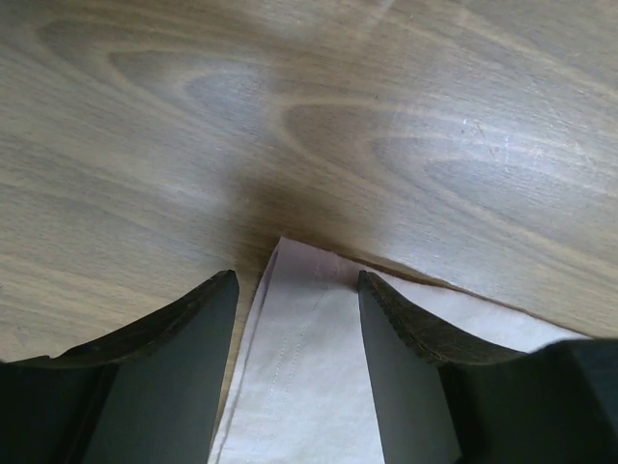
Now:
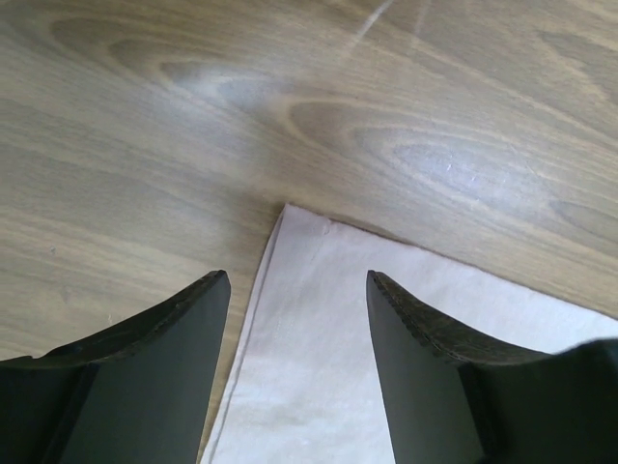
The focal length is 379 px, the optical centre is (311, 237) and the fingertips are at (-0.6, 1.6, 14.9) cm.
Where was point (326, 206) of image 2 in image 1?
[334, 239]
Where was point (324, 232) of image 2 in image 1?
[331, 270]
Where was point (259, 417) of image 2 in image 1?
out of view
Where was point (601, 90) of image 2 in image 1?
out of view
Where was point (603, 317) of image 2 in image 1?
out of view
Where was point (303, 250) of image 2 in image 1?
[304, 291]
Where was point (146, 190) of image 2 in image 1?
[104, 218]
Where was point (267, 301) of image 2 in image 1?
[261, 349]
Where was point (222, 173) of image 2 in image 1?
[199, 197]
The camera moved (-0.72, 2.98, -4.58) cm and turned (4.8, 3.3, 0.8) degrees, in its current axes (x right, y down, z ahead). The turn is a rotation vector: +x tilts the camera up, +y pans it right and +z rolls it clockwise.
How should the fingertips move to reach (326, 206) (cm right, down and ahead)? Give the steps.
Same point in image 1: (334, 239)
Lens distortion: small
With the camera's turn undone = (334, 239) rotated by (-4.8, -3.3, -0.8) degrees = (312, 271)
Disparity in y = 271 - 206 = 65 px
Pixels from centre = 271 - 237 = 34 px
Depth = (focal length * move down - pixels from centre * move ahead) / disparity = (379 * 2.98 - 34 * (-4.58)) / 65 = (1129.42 - (-155.72)) / 65 = 1285.14 / 65 = 19.8 cm
Right of the camera = (x - centre x) * depth / focal length = (326 - 311) * 19.8 / 379 = 0.8 cm
Down from the camera = (y - centre y) * depth / focal length = (206 - 237) * 19.8 / 379 = -1.6 cm
From the fingertips = (right, down, depth) - fingertips = (0.8, -1.6, 19.8) - (-0.6, 1.6, 14.9) = (1.4, -3.2, 4.9) cm
If I closed now, would that point be between the fingertips? no
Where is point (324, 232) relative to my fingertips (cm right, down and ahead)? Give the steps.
Same point in image 1: (331, 270)
Lens distortion: small
With the camera's turn undone = (331, 270) rotated by (-4.8, -3.3, -0.8) degrees = (310, 302)
Disparity in y = 302 - 232 = 70 px
Pixels from centre = 302 - 237 = 65 px
Depth = (focal length * move down - pixels from centre * move ahead) / disparity = (379 * 2.98 - 65 * (-4.58)) / 70 = (1129.42 - (-297.7)) / 70 = 1427.12 / 70 = 20.4 cm
Right of the camera = (x - centre x) * depth / focal length = (324 - 311) * 20.4 / 379 = 0.7 cm
Down from the camera = (y - centre y) * depth / focal length = (232 - 237) * 20.4 / 379 = -0.3 cm
From the fingertips = (right, down, depth) - fingertips = (0.7, -0.3, 20.4) - (-0.6, 1.6, 14.9) = (1.3, -1.9, 5.5) cm
If I closed now, would that point be between the fingertips? no
